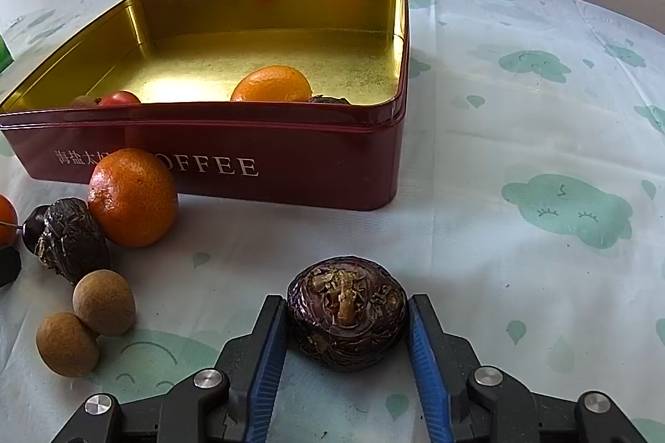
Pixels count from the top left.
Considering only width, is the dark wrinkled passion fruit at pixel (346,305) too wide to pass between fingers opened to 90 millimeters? No.
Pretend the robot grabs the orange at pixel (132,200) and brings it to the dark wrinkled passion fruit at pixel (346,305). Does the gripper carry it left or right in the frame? Right.
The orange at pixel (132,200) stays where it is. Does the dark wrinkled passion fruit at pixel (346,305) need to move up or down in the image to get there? Up.
